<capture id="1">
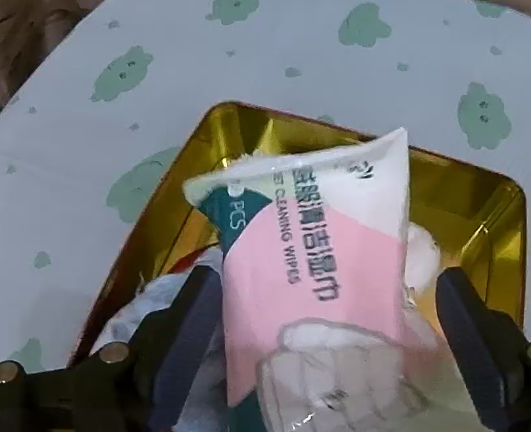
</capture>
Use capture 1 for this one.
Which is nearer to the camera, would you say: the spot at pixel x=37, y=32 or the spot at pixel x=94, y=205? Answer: The spot at pixel x=94, y=205
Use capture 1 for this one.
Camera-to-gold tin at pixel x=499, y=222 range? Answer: 19.5 cm
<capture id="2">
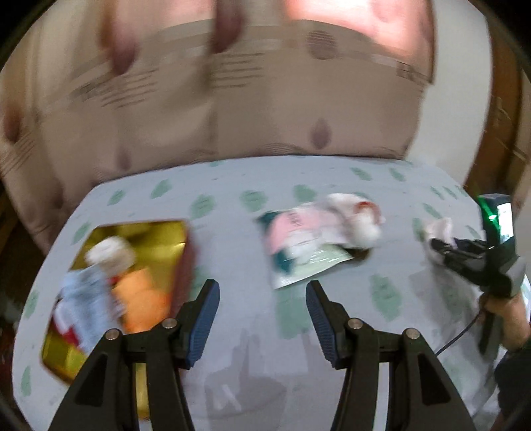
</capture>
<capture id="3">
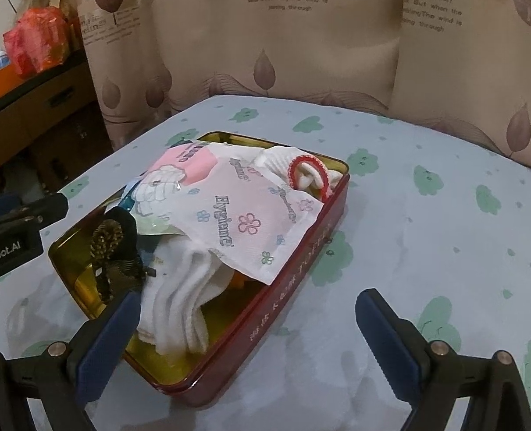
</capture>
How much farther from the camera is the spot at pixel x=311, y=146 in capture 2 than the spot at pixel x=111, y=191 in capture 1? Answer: 22.8 cm
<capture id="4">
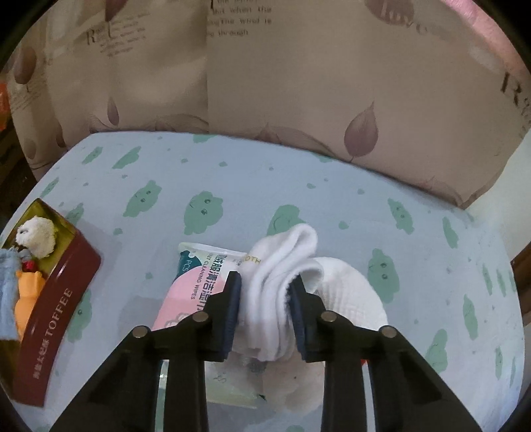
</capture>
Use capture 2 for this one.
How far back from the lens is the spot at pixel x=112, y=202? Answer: 37.4 cm
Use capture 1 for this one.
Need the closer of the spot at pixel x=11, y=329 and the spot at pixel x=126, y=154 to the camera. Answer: The spot at pixel x=11, y=329
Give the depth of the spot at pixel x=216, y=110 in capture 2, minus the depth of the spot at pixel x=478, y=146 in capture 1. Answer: 12.9 cm
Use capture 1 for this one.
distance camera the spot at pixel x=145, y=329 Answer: 9.0 cm
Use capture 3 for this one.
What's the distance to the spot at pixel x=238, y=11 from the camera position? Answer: 42.0 cm
